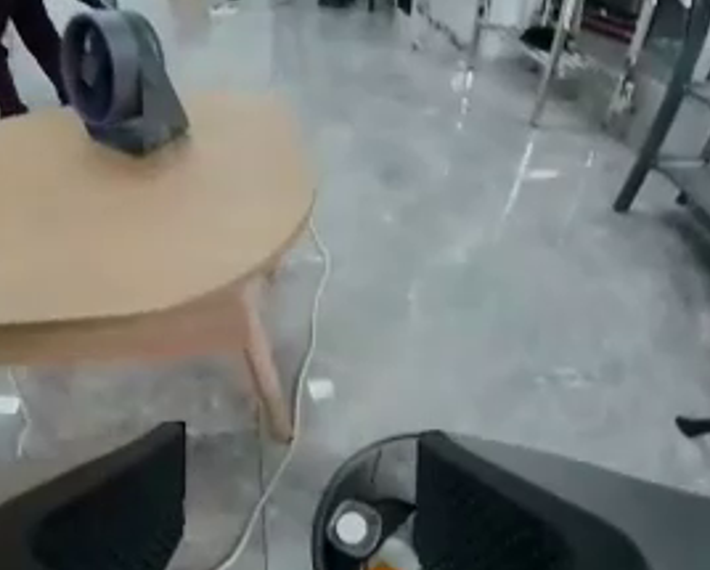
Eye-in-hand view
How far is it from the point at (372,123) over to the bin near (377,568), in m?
about 1.387 m
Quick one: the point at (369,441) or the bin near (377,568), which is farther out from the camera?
the point at (369,441)
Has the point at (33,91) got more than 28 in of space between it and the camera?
yes
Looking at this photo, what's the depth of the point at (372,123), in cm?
about 145.9 cm
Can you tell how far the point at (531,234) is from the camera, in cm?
about 109.4 cm
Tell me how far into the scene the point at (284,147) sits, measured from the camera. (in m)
about 0.494 m
